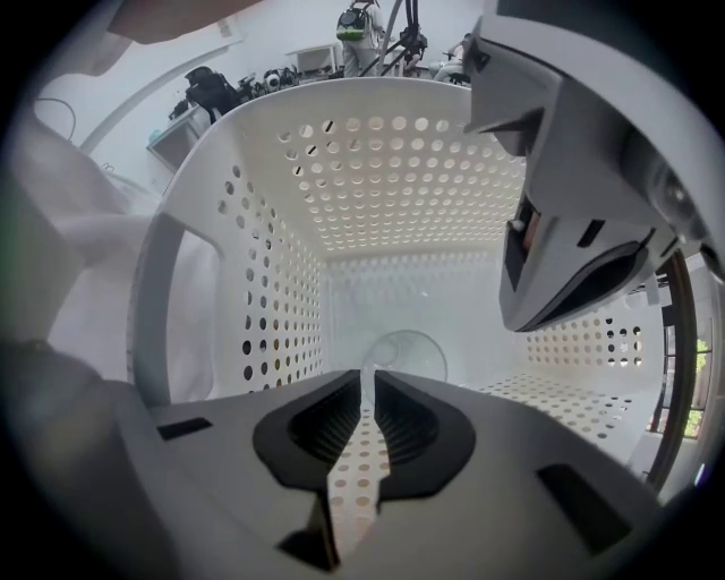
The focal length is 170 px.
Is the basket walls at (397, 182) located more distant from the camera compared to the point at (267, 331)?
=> Yes.
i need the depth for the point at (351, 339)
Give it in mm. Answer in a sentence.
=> From the lens, the point at (351, 339) is about 230 mm away.
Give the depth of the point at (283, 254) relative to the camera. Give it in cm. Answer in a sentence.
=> In camera coordinates, the point at (283, 254) has a depth of 14.9 cm.
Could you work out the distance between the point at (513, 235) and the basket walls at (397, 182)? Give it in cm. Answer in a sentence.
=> The distance from the point at (513, 235) to the basket walls at (397, 182) is 11.1 cm.
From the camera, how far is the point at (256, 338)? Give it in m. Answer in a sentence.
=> The point at (256, 338) is at a depth of 0.104 m.
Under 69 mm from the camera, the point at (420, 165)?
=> No.
